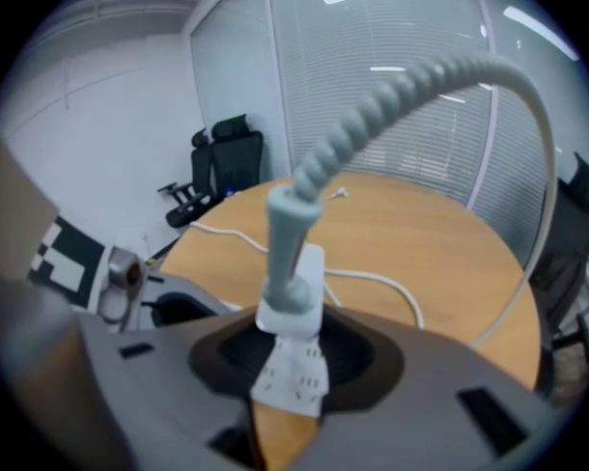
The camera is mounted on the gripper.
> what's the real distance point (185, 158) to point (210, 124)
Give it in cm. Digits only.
47.9
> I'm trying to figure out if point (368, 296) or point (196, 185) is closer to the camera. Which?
point (368, 296)
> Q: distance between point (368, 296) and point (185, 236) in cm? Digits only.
45.8
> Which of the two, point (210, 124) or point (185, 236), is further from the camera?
point (210, 124)
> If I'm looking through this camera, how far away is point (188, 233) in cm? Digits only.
37.5
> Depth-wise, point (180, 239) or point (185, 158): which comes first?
point (180, 239)
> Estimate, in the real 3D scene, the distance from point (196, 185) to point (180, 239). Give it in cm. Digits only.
138.0
